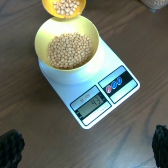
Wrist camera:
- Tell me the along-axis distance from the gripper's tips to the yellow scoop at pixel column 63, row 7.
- approximately 19.8 centimetres
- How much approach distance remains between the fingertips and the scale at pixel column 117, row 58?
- approximately 25.3 centimetres
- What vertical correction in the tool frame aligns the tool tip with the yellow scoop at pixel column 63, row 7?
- 7.6 centimetres up
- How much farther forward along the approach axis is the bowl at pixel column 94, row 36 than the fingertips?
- approximately 23.2 centimetres
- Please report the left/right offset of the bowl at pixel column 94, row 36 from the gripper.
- 1.3 centimetres right
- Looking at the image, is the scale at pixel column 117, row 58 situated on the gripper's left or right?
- right
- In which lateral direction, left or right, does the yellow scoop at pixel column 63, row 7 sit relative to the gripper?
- left
